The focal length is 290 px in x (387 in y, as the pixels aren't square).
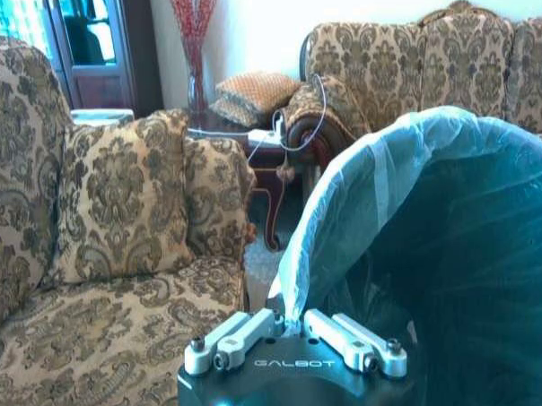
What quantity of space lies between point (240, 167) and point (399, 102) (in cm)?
130.9

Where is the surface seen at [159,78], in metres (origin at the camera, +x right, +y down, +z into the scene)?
(-0.863, -0.722, 2.236)

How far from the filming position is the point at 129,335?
688 mm

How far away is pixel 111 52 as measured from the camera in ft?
6.136

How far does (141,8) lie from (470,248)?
2242 mm

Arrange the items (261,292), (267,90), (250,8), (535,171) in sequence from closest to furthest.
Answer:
(535,171), (261,292), (267,90), (250,8)

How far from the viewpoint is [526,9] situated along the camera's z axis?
1925 mm

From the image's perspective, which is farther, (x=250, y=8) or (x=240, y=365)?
(x=250, y=8)

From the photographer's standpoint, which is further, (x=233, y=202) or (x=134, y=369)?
(x=233, y=202)

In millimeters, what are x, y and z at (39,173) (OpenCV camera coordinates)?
(-708, -68, 880)

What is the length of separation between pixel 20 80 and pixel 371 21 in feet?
6.463

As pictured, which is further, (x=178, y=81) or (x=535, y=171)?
(x=178, y=81)

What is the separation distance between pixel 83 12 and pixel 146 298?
1.717 m

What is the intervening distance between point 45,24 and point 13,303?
1640 millimetres

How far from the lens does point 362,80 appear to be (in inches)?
71.87

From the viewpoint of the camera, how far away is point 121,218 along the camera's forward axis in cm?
85.0

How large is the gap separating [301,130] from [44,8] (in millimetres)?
1708

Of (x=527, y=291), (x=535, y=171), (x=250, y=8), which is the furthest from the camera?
(x=250, y=8)

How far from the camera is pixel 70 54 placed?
73.66 inches

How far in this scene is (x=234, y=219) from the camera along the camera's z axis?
3.127 feet

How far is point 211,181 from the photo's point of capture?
95.0 centimetres

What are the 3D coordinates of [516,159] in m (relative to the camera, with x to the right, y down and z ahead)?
(0.173, -0.023, 0.204)

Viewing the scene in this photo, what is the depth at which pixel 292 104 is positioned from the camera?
1.618 metres
